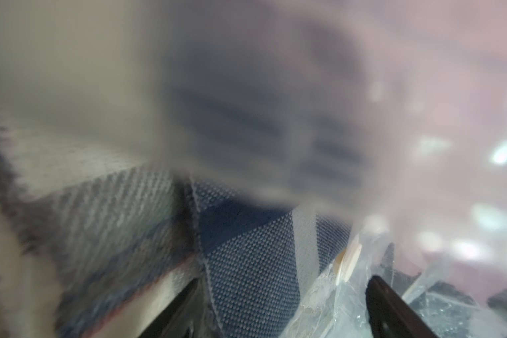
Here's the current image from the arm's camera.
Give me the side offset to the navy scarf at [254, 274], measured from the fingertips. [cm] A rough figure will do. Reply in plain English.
To line the gripper up with the navy scarf at [254, 274], it needs to move 2 centimetres left.
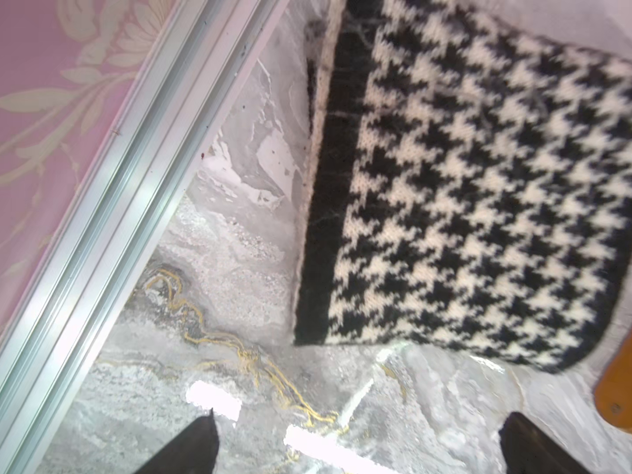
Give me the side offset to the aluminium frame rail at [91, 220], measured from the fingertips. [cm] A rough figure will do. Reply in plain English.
To line the gripper up with the aluminium frame rail at [91, 220], it needs to move 16 centimetres left.
